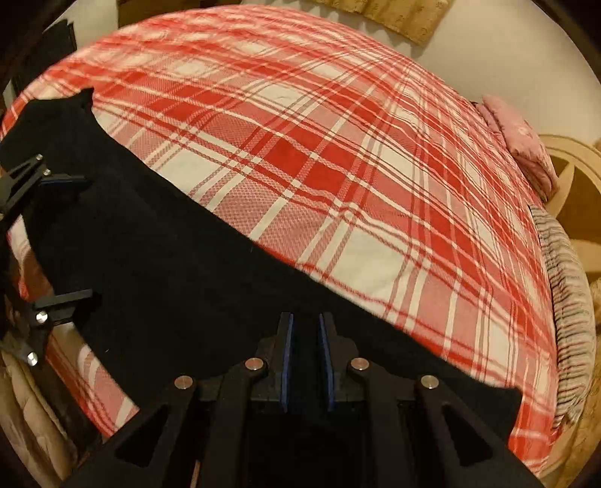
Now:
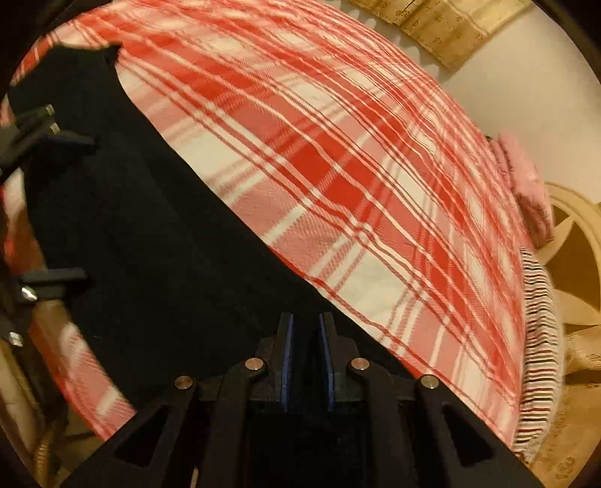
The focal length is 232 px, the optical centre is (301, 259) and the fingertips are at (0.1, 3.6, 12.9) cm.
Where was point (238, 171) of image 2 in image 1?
[217, 179]
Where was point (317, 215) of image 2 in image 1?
[299, 203]
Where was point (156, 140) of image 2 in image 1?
[139, 167]
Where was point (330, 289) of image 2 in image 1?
[322, 272]
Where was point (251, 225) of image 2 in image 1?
[236, 225]
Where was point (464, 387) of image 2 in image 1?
[491, 354]
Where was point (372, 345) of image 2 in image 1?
[377, 327]
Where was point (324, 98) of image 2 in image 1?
[293, 95]
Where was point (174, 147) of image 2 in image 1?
[156, 170]
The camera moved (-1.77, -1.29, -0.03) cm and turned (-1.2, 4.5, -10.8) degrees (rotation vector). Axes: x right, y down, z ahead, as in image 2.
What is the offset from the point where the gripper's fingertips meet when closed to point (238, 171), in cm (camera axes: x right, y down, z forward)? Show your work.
Match in image 1: (217, 179)
Lens distortion: too large to triangulate
Depth ~ 15.2 cm
Right of the camera ~ -4.5 cm
Down from the camera ~ -6.2 cm
Offset = (right, down, depth) - fingertips = (-4.5, -6.2, 15.2) - (0.1, 3.6, 12.9) = (-4.6, -9.8, 2.3) cm
Between the fingers? no
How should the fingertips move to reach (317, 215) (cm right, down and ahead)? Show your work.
Match in image 1: (299, 203)
Lens distortion: small
Corrected for the turn = (299, 203) rotated by (1.2, -4.5, 10.8) degrees = (292, 197)
Parallax in x = 292 - 317 = -25 px
Pixels from centre = 292 - 301 = -9 px
Depth = (focal length * move right - pixels from centre * move ahead) / parallax = (232 * (-1.77) - (-9) * (-0.03)) / (-25) = (-410.64 - 0.27) / (-25) = -410.91 / (-25) = 16.4 cm
Right of the camera = (x - centre x) * depth / focal length = (317 - 301) * 16.4 / 232 = 1.1 cm
Down from the camera = (y - centre y) * depth / focal length = (215 - 259) * 16.4 / 232 = -3.1 cm
Offset = (right, down, depth) - fingertips = (1.1, -3.1, 16.4) - (0.1, 3.6, 12.9) = (1.0, -6.7, 3.5) cm
Between the fingers? no
